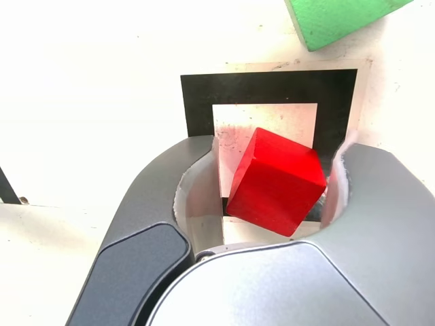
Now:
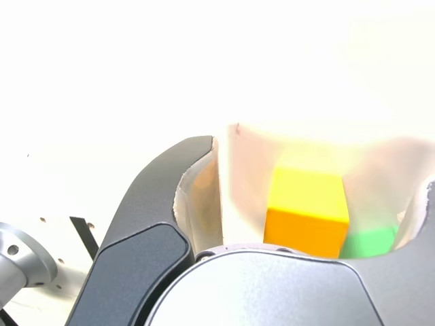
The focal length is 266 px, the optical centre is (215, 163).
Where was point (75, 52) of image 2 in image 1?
out of view
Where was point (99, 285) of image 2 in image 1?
on the gripper
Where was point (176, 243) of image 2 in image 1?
on the gripper
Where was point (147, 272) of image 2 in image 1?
on the gripper
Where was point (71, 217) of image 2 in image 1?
out of view
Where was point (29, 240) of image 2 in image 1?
out of view
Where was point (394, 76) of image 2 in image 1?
out of view
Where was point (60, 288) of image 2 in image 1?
out of view
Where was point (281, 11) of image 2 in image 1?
out of view
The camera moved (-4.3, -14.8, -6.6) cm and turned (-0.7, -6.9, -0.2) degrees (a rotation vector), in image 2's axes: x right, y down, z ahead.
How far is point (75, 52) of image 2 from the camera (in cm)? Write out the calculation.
Match in image 1: out of view, so can't triangulate
Depth by eye ≈ 16.8 cm
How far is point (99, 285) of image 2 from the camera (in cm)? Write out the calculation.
Match in image 1: it moves with the camera, so can't triangulate
Depth by eye ≈ 6.1 cm
